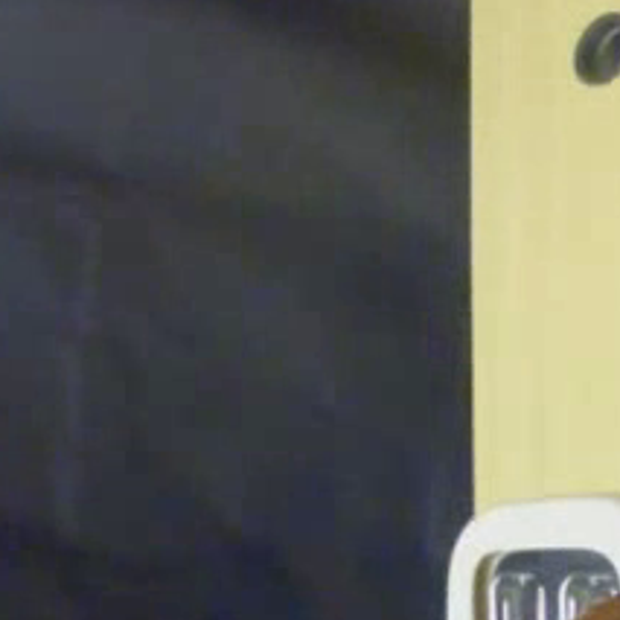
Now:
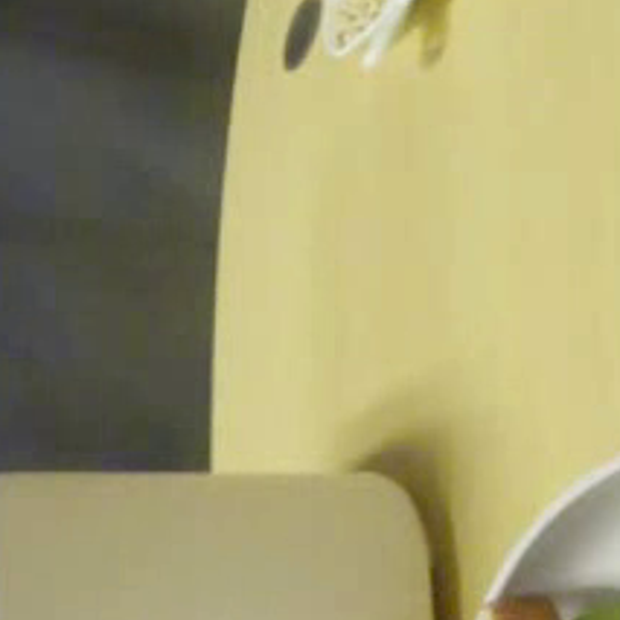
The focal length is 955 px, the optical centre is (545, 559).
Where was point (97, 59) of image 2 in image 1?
[302, 38]
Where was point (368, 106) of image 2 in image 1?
out of view
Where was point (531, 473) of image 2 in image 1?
out of view
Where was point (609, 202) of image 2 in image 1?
out of view
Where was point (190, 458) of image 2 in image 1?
[372, 453]
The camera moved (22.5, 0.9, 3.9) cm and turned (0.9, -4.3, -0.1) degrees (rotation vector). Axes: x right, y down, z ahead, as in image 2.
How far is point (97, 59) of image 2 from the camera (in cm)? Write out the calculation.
In image 1: (302, 38)
Lens distortion: too large to triangulate
Estimated depth ≈ 66.3 cm
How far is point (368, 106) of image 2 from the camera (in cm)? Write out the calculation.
In image 1: out of view, so can't triangulate
Estimated depth ≈ 40.0 cm
